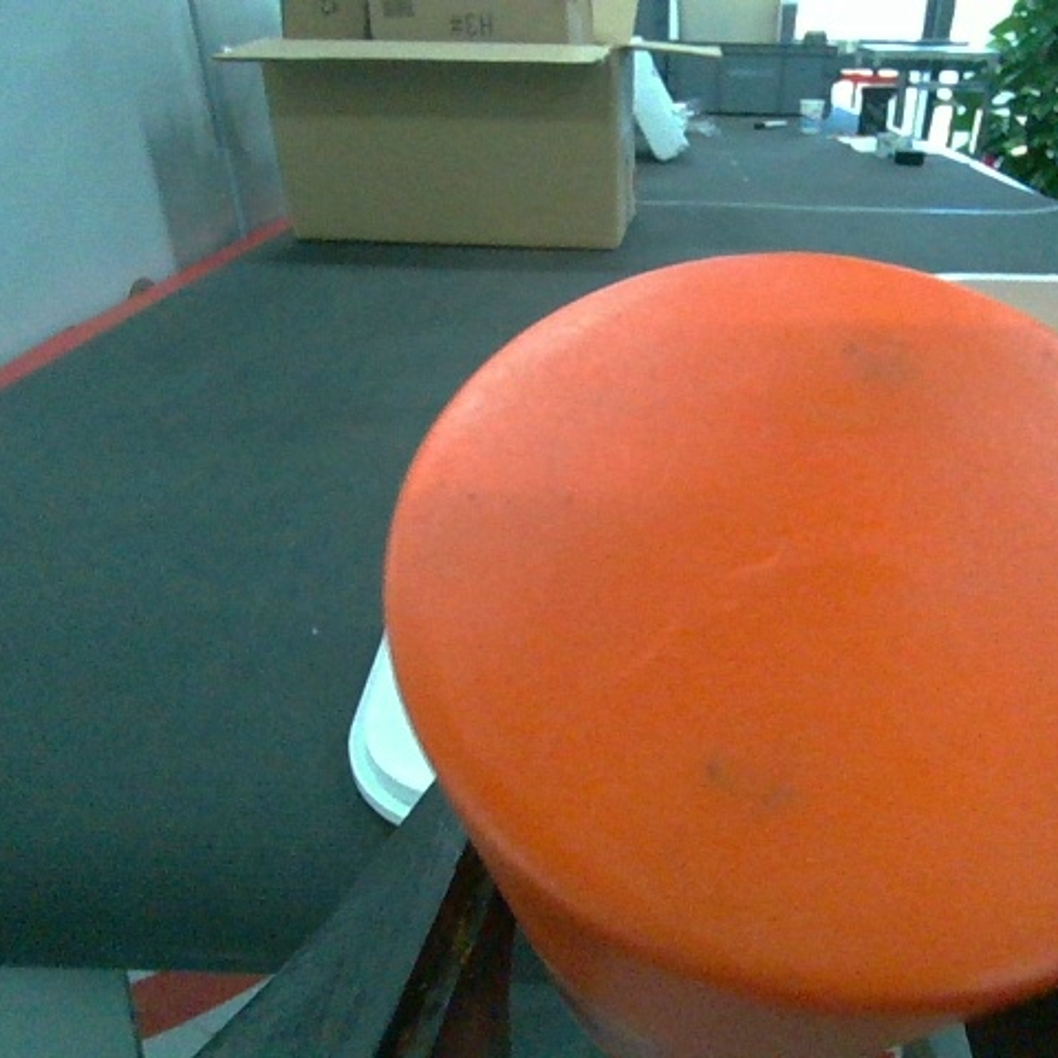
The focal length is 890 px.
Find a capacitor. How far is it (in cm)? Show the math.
Location: (832, 642)
Opposite edges: (646, 274), (1011, 1003)
Size in pixels = √((1011 − 646)² + (1003 − 274)²) = 815 px
Real size ≈ 5.8 cm
Depth = focal length × real size ÷ size in pixels = 890 × 5.8 ÷ 815 = 6.3 cm
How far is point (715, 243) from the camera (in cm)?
128.0
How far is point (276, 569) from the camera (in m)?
0.531
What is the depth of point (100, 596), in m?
0.506
